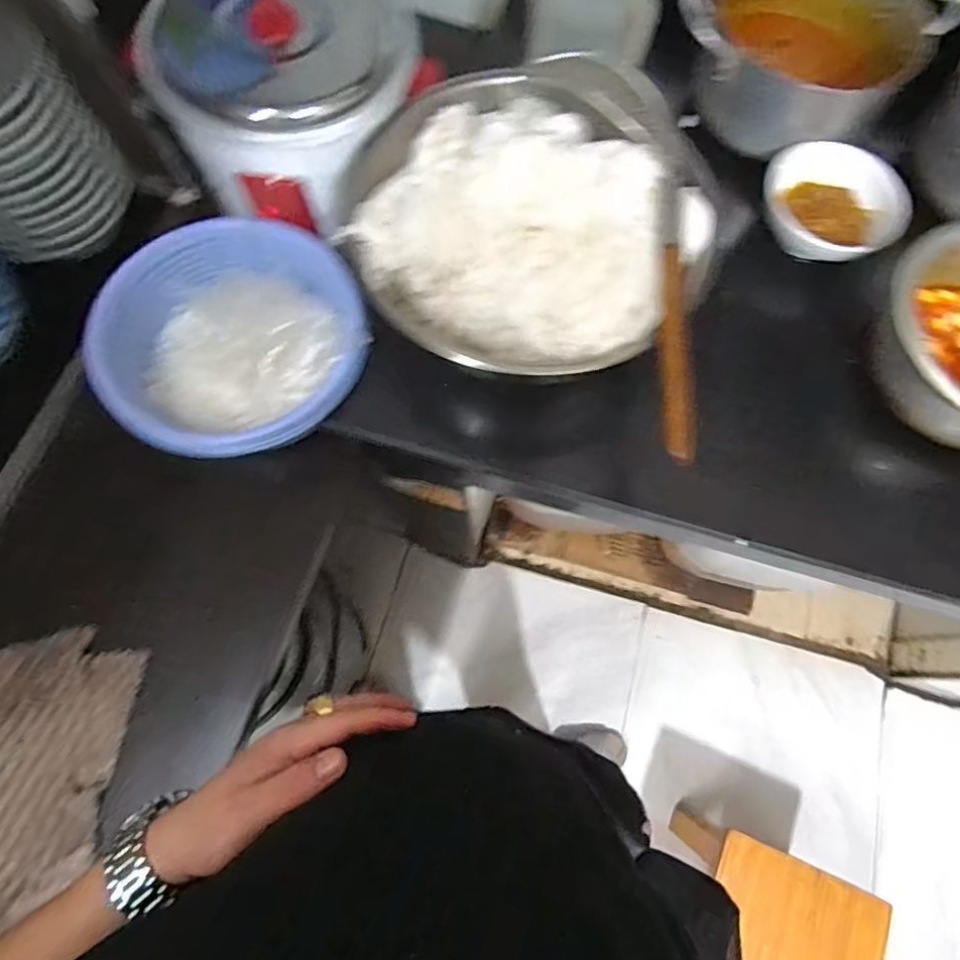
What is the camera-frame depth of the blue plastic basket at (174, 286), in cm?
68.7
